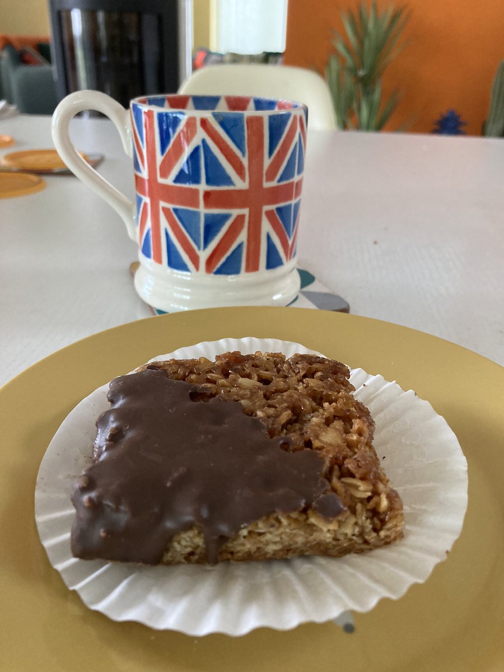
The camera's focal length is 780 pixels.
Operator: Give the depth of the union jack mug at pixel x=204, y=194 relative to the camera.
Robot: ~26.3 cm
Operator: Less than 57 cm between the lens and the patterned coaster? True or false?
Robot: true
Operator: distance camera the dessert on plate
Robot: ~19.0 cm
